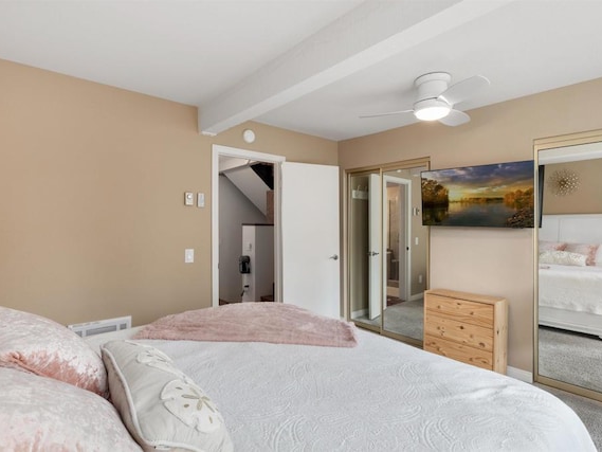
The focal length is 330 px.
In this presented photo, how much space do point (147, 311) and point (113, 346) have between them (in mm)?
1781

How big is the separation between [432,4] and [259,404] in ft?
5.69

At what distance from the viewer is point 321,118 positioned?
3419mm

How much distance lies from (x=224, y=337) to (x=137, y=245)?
1419mm

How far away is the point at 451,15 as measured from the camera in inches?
55.3

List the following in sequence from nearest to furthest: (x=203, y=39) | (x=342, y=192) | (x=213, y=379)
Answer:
(x=213, y=379) < (x=203, y=39) < (x=342, y=192)

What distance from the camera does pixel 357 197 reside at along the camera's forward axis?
4.36m

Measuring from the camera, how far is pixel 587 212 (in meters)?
2.60

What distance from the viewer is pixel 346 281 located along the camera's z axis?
4372 mm

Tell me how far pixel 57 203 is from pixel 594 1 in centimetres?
344

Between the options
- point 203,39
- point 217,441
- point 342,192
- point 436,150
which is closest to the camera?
point 217,441

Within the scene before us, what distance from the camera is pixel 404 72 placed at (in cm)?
234

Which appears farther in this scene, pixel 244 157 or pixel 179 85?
pixel 244 157

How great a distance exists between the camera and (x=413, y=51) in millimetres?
2055

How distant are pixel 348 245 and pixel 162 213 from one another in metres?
2.37

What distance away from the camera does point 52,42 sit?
2033mm

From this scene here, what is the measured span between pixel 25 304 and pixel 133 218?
3.01 ft

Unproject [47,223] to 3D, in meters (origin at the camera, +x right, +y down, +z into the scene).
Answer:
(-1.82, -0.02, 2.39)

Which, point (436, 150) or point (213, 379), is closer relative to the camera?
point (213, 379)

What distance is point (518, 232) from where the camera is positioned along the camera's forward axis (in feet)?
9.36

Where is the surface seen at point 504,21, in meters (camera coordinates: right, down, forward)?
(1.09, -1.09, 1.77)

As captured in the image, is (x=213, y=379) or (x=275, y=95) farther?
(x=275, y=95)

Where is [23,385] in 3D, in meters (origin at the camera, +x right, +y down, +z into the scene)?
(-0.57, 0.33, 0.69)
